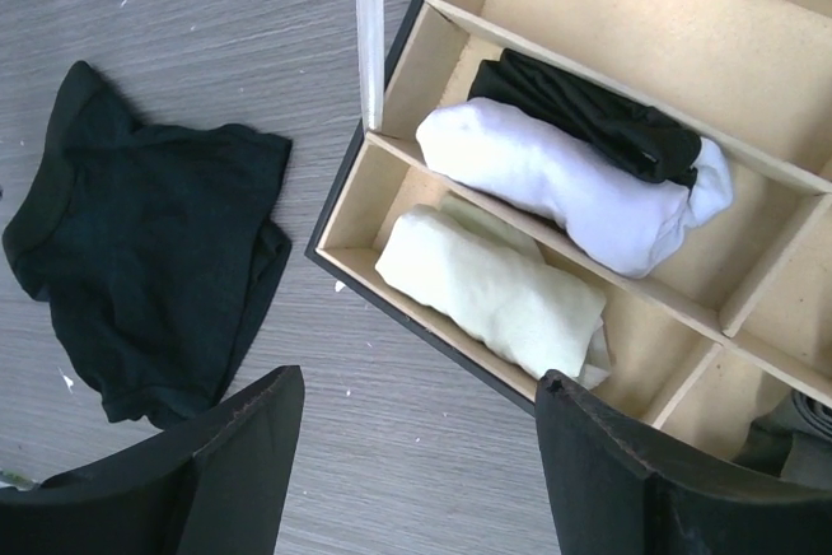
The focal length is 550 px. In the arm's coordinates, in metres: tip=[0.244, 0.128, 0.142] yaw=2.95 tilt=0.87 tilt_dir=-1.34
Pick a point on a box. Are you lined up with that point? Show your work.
Box: pixel (819, 83)
Going straight down, the gripper lands at: (509, 338)
Gap right in the image ≈ 0.107 m
Gap up in the image ≈ 0.097 m
Image right, in the arm's axes = (cos(yaw), sin(yaw)) = (cos(2.95), sin(2.95)) = (-0.982, 0.190)
Image up, in the arm's axes = (-sin(yaw), cos(yaw)) = (-0.190, -0.982)
Move = gap right * image right + gap up * image up = 0.107 * (-0.982, 0.190) + 0.097 * (-0.190, -0.982) = (-0.124, -0.075) m
New position = tip + move = (0.244, 0.128) + (-0.124, -0.075) = (0.120, 0.053) m
Distance to move = sqrt((-0.124)^2 + (-0.075)^2) = 0.145 m
Lined up (within 0.02 m)? 0.145 >= 0.02, so no
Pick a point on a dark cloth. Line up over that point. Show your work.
Dark cloth: pixel (145, 245)
Going straight down, the gripper lands at: (509, 338)
Gap right in the image ≈ -0.256 m
Gap up in the image ≈ 0.041 m
Image right, in the arm's axes = (cos(yaw), sin(yaw)) = (cos(2.95), sin(2.95)) = (-0.982, 0.190)
Image up, in the arm's axes = (-sin(yaw), cos(yaw)) = (-0.190, -0.982)
Move = gap right * image right + gap up * image up = -0.256 * (-0.982, 0.190) + 0.041 * (-0.190, -0.982) = (0.244, -0.089) m
New position = tip + move = (0.244, 0.128) + (0.244, -0.089) = (0.488, 0.039) m
Distance to move = sqrt(0.244^2 + (-0.089)^2) = 0.260 m
Lined up before the move (within 0.02 m)? 0.260 >= 0.02, so no
